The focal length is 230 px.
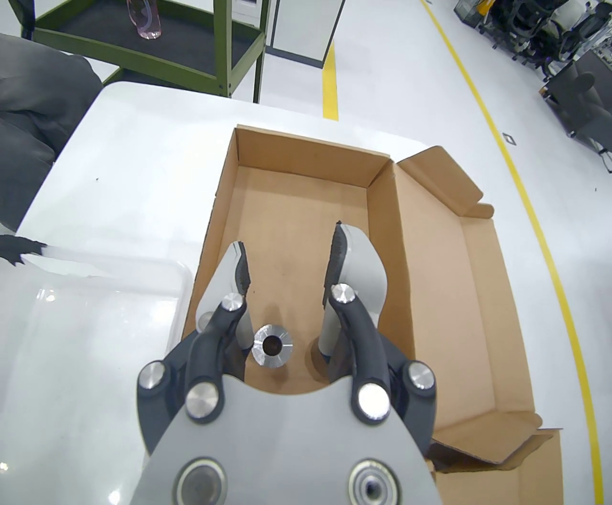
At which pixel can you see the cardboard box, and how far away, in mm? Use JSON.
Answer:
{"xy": [306, 157], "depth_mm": 315}

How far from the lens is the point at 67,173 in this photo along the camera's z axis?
0.955 ft

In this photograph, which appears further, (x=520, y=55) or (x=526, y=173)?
(x=520, y=55)

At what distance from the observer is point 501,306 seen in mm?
342

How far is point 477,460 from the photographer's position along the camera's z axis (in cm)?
17.2

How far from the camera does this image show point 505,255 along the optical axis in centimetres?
119.7

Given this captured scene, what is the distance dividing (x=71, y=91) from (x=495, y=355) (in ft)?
3.099

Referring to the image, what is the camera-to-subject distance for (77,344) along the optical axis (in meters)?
0.224

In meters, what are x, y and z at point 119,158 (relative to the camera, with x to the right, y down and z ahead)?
(-0.252, -0.122, 0.314)

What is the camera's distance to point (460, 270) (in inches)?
13.26

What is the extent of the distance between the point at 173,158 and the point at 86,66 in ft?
1.404

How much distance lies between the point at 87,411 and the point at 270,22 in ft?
6.301

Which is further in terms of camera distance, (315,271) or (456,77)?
(456,77)

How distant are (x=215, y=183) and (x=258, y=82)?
2.755 ft

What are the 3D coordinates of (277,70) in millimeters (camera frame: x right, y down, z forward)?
(-131, -1120, 1427)

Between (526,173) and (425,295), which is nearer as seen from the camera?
(425,295)

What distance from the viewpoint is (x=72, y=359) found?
0.716 ft

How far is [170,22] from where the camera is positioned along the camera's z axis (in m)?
0.742
